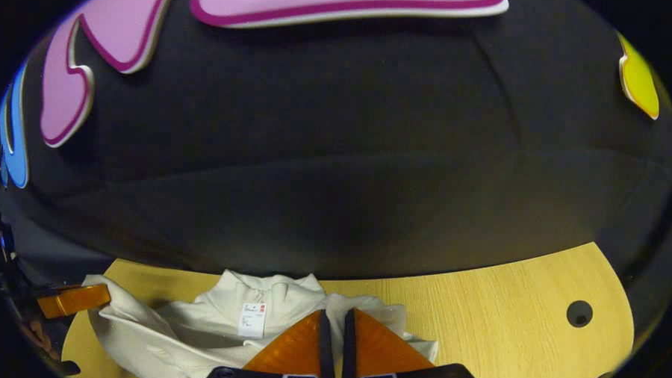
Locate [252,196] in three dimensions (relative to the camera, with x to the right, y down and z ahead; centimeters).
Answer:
(-6.4, 0.6, 17.7)

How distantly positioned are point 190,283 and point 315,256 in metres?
0.279

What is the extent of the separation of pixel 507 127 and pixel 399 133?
83mm

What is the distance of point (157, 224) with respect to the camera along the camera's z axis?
0.208 metres

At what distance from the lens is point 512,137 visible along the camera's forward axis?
138mm

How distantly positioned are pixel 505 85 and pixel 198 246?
1.092ft

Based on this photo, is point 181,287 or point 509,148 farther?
point 181,287

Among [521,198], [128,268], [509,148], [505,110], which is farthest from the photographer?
[128,268]

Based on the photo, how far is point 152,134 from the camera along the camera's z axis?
0.126 meters

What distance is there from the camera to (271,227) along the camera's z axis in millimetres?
207

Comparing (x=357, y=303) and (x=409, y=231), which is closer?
(x=357, y=303)

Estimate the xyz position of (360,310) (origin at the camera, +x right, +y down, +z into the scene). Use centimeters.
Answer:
(1.5, 8.3, 12.8)

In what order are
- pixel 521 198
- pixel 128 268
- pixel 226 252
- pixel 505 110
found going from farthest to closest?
pixel 128 268, pixel 226 252, pixel 521 198, pixel 505 110

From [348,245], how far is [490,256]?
0.201m

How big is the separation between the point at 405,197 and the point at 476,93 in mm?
102

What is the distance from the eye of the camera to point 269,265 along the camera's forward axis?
0.268 m

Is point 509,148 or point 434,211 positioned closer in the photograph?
point 509,148

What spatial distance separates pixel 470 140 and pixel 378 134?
0.216 ft

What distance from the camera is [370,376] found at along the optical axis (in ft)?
0.203

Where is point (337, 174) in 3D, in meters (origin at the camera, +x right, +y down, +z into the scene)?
(0.001, -0.011, 0.163)

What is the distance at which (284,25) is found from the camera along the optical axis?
88mm

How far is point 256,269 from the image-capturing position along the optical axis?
279mm

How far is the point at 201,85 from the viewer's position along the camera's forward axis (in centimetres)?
10.9
